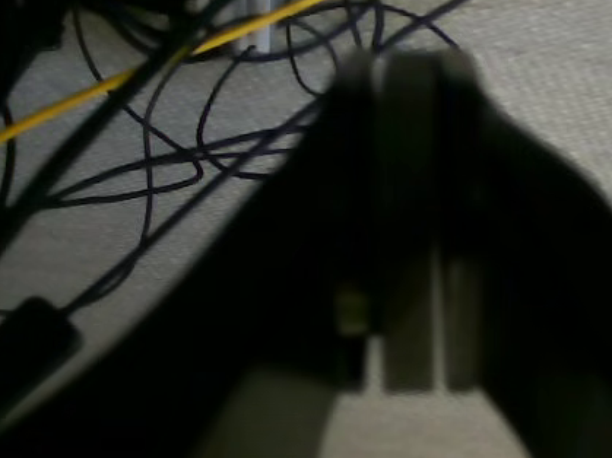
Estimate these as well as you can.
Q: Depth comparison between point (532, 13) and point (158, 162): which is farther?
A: Point (158, 162).
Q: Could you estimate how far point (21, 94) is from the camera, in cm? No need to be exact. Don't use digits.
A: Sixty centimetres.
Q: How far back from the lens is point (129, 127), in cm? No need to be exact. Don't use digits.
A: Sixty-two centimetres.
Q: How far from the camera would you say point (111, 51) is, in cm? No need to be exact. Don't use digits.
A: Fifty-seven centimetres.
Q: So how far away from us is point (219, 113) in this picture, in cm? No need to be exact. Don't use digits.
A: Sixty centimetres.
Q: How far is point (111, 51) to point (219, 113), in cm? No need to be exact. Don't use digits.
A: Nine centimetres.
